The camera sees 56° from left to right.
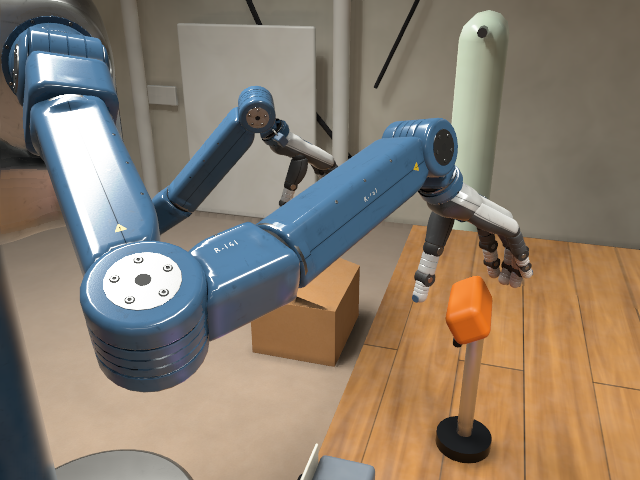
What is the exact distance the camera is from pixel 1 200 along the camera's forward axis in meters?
0.94

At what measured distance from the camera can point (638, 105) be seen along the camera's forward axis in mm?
3345

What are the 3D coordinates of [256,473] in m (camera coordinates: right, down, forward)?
(-0.214, 0.789, 2.036)

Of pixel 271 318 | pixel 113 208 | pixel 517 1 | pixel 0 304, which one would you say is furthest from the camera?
pixel 517 1

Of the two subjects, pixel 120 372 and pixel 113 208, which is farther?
pixel 113 208

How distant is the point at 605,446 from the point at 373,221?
0.73m

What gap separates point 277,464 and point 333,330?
0.62 meters

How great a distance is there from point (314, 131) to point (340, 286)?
141.9 centimetres

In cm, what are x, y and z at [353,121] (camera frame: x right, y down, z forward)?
(21.4, -75.8, 385.4)

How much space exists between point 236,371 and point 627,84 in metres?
2.60

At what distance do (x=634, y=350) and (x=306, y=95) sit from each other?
2.67 metres

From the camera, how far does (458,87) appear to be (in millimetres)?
2298

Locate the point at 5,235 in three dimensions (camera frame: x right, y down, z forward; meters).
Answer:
(-0.508, -0.007, 0.973)

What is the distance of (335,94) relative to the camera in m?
3.62

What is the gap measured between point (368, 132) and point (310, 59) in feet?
1.97

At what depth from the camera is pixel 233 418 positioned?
2.29m

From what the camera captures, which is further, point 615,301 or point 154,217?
point 615,301

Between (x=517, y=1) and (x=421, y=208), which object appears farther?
(x=421, y=208)

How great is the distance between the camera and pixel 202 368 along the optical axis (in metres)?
2.57

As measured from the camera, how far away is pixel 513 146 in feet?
11.90

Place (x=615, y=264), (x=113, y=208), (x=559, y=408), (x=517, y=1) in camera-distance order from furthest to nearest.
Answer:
(x=517, y=1)
(x=615, y=264)
(x=559, y=408)
(x=113, y=208)

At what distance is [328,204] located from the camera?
2.165 feet

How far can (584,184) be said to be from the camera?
11.794ft
